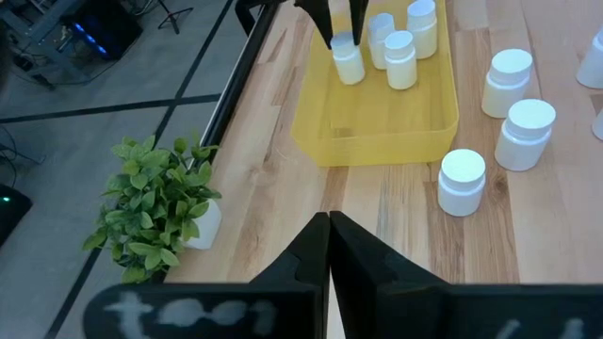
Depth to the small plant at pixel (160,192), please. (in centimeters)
32.2 cm, roughly.
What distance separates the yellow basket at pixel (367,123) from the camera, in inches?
Estimated at 16.7 in.
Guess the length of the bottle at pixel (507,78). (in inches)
My estimate is 3.0 in.
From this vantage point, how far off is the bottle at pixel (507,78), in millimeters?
Looks like 314 mm.
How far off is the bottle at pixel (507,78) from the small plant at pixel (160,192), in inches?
About 15.1 in.
